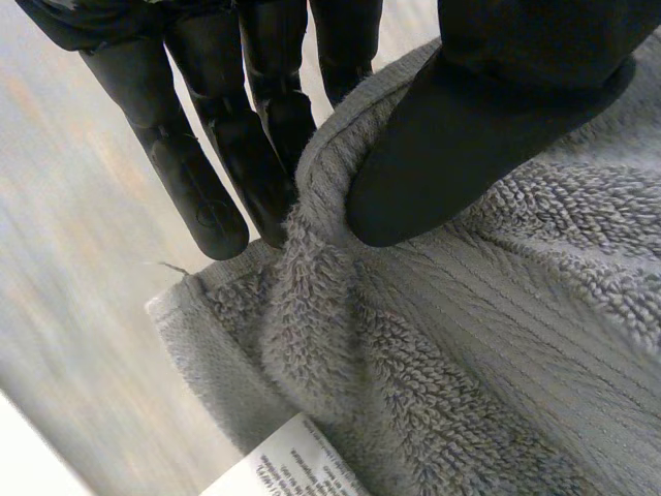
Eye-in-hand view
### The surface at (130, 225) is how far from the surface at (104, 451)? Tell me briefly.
approx 0.287 meters

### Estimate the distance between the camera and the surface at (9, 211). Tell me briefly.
Roughly 0.486 meters.

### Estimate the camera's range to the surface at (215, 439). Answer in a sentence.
That's 0.537 meters.

